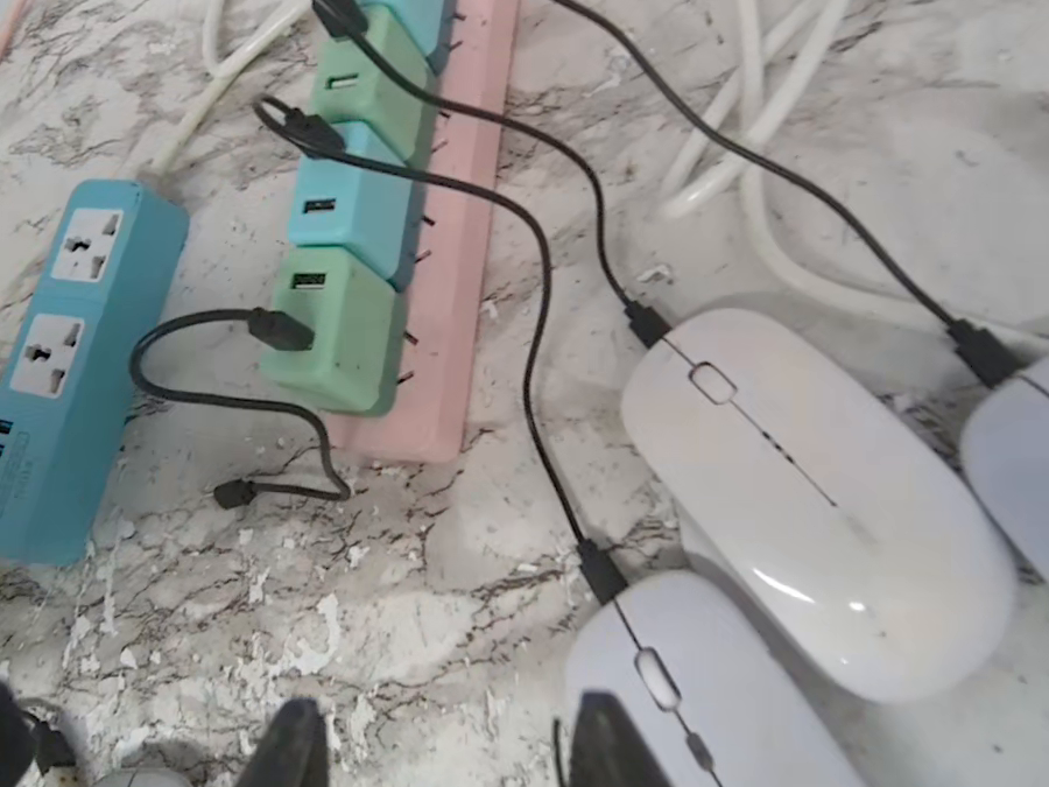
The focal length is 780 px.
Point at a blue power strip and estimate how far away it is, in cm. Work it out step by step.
Location: (27, 497)
Edges: (13, 352), (133, 391)
Span in pixels = √((133 - 13)² + (391 - 352)²) = 126 px
Actual span ≈ 5.6 cm
Depth = focal length · actual span / span in pixels = 780 · 5.6 / 126 = 34.7 cm
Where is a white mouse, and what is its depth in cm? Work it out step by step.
Location: (828, 506)
Edges: (743, 589), (896, 418)
Span in pixels = √((896 - 743)² + (589 - 418)²) = 229 px
Actual span ≈ 5.7 cm
Depth = focal length · actual span / span in pixels = 780 · 5.7 / 229 = 19.4 cm
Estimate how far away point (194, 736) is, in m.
0.283
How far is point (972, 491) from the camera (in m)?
0.193
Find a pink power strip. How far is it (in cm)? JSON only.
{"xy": [423, 429], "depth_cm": 25.5}
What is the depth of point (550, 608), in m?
0.246
